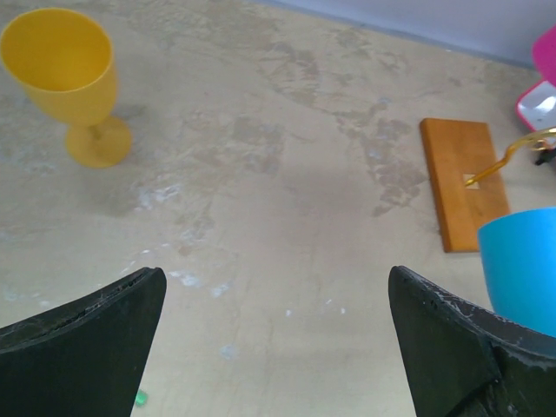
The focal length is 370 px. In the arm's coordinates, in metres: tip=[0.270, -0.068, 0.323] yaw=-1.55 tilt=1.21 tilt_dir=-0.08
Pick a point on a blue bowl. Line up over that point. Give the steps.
Blue bowl: at (551, 248)
Where the gripper would land: (218, 327)
Error right in the image: about 0.178 m
Error up in the image: about 0.031 m
Image right, in the arm's axes = (cos(yaw), sin(yaw)) = (cos(-1.55), sin(-1.55)) = (0.021, -1.000)
Image up, in the arm's axes = (-sin(yaw), cos(yaw)) = (1.000, 0.021)
Move = error right * image right + error up * image up = 0.178 * (0.021, -1.000) + 0.031 * (1.000, 0.021) = (0.035, -0.177) m
Goal = tip + move = (0.270, -0.068) + (0.035, -0.177) = (0.305, -0.245) m
Length of the move = sqrt(0.035^2 + (-0.177)^2) = 0.180 m
Lined up already (within 0.02 m)? 0.180 >= 0.02, so no
